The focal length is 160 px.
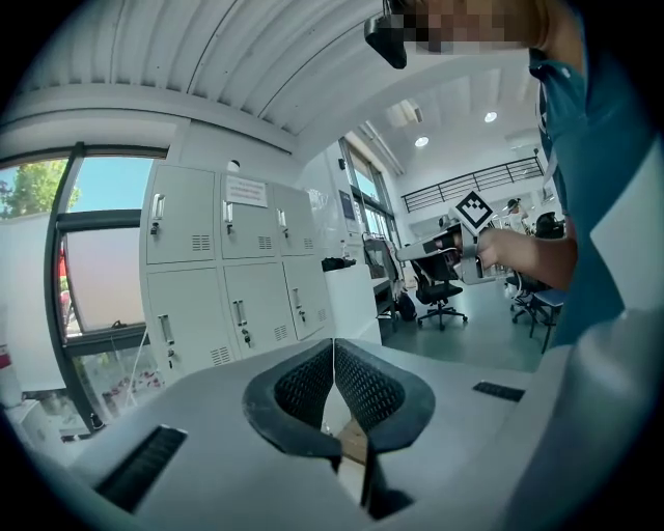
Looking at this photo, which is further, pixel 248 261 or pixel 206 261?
pixel 248 261

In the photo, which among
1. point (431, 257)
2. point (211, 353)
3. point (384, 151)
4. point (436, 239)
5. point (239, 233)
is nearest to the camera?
point (436, 239)

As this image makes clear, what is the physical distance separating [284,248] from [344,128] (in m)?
1.541

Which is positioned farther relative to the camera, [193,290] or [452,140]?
[452,140]

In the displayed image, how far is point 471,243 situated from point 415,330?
7.261 feet

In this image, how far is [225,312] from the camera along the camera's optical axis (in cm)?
54.8

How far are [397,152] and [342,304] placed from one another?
24.403 ft

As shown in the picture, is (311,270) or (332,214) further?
(332,214)

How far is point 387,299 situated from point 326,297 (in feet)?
4.732

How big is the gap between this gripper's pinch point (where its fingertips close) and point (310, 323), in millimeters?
835

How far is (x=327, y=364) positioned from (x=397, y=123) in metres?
6.756

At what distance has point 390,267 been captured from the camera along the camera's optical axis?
8.714 feet

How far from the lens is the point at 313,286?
956 mm

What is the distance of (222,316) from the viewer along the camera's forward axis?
535mm

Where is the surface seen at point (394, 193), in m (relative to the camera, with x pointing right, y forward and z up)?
(2.615, 5.967, 2.874)

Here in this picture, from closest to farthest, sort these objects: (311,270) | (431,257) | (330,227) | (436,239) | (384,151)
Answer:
(436,239) → (431,257) → (311,270) → (330,227) → (384,151)

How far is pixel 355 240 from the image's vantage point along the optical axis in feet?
8.109

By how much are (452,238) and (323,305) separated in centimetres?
85.7

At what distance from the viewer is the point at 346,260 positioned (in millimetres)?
1158

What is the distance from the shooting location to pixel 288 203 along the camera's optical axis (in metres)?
0.924

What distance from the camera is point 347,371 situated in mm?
87

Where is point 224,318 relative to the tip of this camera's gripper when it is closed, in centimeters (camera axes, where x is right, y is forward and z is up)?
(-44.2, 42.9, -17.7)

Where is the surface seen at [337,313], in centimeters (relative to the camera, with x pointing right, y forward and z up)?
(4.0, 106.7, -36.4)

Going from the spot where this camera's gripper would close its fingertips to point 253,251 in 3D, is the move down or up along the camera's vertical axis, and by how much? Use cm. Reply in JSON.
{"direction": "up", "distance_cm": 10.4}

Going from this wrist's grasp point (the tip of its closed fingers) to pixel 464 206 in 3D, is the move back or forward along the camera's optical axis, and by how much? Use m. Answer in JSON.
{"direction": "forward", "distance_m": 0.104}

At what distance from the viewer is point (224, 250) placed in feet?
1.945

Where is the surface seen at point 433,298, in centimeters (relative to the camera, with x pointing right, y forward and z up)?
(135.7, 186.1, -48.6)
